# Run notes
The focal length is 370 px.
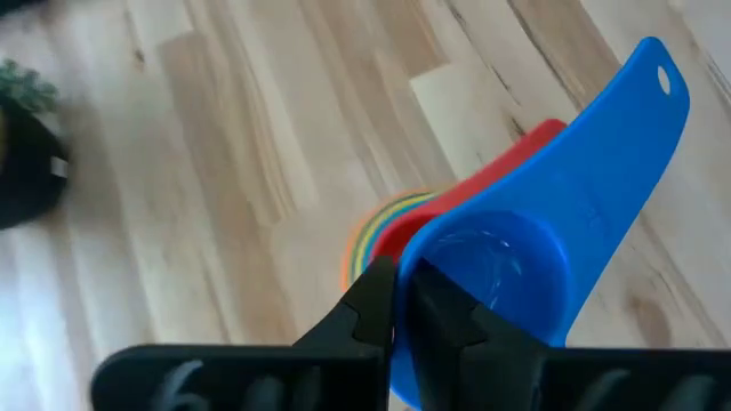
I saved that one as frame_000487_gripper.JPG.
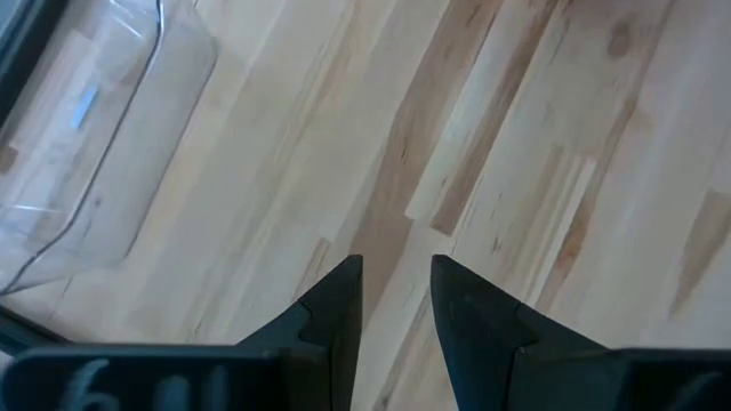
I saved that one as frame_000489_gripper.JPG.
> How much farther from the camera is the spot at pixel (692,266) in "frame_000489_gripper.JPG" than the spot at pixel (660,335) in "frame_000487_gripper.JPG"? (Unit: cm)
9.9 cm
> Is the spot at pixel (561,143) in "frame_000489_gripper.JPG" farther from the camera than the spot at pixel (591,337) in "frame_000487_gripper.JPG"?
yes
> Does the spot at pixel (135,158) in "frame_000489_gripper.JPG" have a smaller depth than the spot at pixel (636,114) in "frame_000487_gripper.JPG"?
no
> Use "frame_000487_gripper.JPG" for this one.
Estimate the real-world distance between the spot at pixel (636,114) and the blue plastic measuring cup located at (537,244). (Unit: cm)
approx. 5.4 cm
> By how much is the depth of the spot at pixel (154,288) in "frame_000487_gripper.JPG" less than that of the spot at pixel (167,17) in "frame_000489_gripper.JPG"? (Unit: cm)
8.6 cm
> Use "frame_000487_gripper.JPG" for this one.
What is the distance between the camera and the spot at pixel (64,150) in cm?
approx. 27.5 cm
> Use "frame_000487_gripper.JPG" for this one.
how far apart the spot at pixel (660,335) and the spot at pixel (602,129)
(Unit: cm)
approx. 17.1 cm
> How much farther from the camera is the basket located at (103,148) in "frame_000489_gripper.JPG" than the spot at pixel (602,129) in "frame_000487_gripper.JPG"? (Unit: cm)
21.5 cm
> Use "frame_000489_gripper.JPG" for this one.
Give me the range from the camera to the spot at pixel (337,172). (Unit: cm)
approx. 32.2 cm
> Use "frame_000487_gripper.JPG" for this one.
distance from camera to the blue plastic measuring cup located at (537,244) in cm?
approx. 11.0 cm
